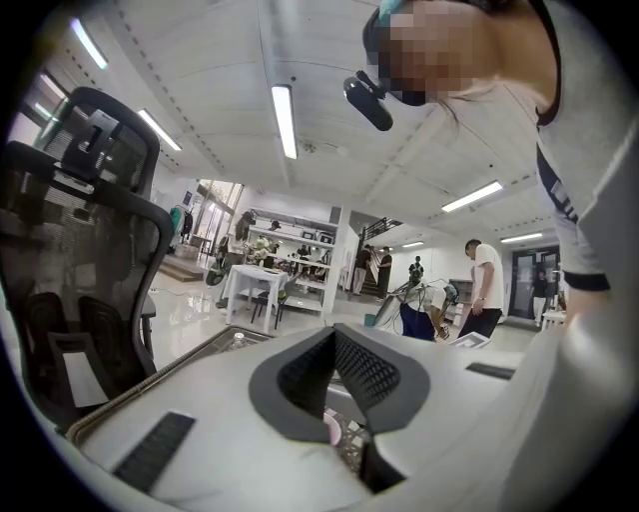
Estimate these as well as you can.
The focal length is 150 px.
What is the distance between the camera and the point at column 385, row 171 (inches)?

83.1 in

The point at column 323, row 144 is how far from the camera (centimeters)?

189.4 cm

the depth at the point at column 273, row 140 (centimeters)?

193.0 cm

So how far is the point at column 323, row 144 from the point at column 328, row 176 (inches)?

31.8 in

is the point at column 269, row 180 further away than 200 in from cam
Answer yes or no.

No

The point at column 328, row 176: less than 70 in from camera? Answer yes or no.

No

